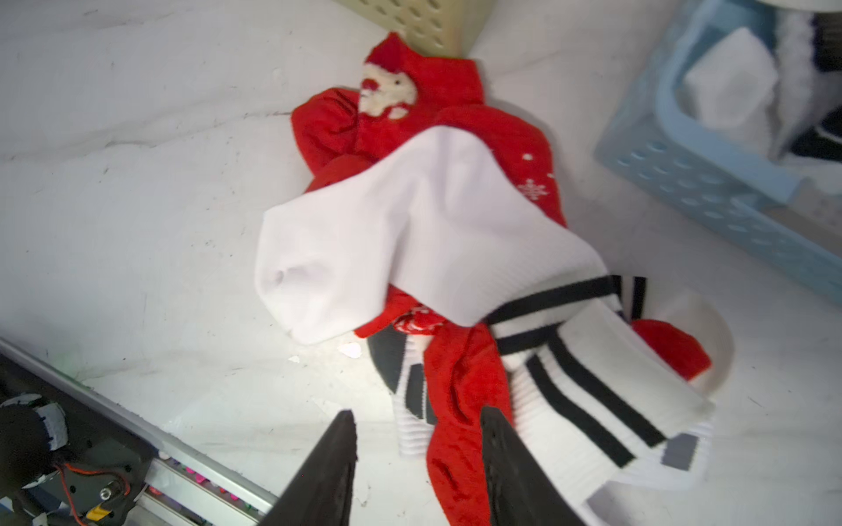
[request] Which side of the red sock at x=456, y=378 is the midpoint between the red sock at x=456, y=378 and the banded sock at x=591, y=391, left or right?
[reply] right
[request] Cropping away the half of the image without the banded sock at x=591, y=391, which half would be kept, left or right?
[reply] right
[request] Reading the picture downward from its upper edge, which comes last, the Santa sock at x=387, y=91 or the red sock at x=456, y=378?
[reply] the red sock
